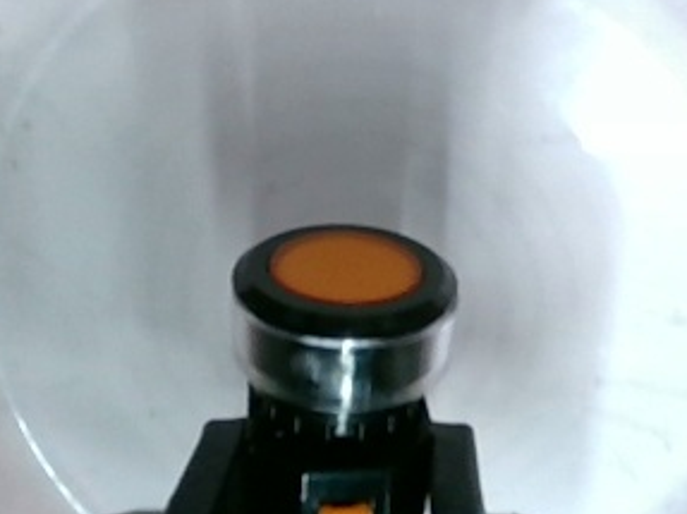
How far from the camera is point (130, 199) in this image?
0.187m

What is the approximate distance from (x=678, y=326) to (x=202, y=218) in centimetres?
9.7

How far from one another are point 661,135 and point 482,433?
7.2cm

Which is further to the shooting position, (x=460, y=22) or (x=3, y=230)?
(x=3, y=230)

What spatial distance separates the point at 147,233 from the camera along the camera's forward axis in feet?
0.622

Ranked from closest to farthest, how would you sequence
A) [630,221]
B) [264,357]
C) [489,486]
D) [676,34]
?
[264,357]
[676,34]
[630,221]
[489,486]

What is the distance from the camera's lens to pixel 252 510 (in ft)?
0.498

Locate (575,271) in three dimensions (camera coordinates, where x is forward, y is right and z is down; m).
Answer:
(0.183, 0.046, 0.003)

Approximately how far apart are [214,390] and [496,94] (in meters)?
0.085

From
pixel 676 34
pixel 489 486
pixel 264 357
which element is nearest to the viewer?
pixel 264 357

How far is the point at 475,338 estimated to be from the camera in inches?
7.50

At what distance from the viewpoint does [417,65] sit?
0.564 ft

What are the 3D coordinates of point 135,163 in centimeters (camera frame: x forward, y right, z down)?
(18.5, -4.1, -1.9)

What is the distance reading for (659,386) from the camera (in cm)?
18.9

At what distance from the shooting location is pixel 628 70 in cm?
16.6

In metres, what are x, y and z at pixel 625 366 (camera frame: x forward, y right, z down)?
(0.188, 0.057, 0.022)

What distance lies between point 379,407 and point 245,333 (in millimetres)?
22

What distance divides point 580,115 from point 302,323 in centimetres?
7.3

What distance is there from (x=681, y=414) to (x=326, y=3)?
0.109 meters

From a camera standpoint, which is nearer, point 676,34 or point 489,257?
point 676,34

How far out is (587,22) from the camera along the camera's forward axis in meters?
0.163

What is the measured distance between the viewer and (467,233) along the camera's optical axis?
0.601 feet

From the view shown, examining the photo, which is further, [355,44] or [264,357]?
[355,44]
